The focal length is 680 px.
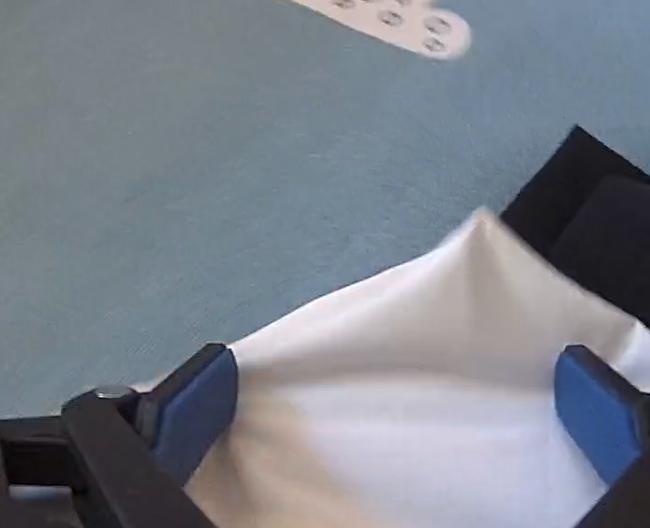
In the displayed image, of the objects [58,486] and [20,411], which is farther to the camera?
[20,411]

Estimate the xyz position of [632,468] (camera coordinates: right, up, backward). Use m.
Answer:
(0.036, -0.026, -0.074)

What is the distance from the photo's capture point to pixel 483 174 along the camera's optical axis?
21.2 centimetres

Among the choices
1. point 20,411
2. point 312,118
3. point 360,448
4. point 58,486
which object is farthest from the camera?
point 312,118

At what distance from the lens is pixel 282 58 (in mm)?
252

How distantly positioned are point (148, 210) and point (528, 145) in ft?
0.419

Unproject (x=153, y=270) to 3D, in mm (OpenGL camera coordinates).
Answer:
(-54, -3, -212)

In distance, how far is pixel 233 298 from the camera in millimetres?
203

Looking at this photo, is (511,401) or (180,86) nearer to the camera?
(511,401)

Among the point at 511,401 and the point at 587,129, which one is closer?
the point at 511,401

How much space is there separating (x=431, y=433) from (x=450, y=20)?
6.68 inches

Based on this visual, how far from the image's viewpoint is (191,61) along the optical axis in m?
0.258

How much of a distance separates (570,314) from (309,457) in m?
0.069

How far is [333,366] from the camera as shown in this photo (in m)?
0.151

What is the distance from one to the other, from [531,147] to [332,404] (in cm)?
11.5

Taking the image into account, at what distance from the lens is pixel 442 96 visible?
0.757 ft

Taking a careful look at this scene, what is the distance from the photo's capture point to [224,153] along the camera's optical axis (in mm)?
232

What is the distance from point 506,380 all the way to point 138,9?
22.9 cm

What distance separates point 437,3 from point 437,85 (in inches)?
1.85

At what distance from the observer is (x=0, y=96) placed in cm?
26.8

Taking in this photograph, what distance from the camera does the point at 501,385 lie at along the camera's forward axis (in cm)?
14.8

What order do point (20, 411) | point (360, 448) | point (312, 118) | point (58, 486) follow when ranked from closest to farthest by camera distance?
point (58, 486), point (360, 448), point (20, 411), point (312, 118)

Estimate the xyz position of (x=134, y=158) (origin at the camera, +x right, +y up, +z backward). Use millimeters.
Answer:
(-69, 36, -237)
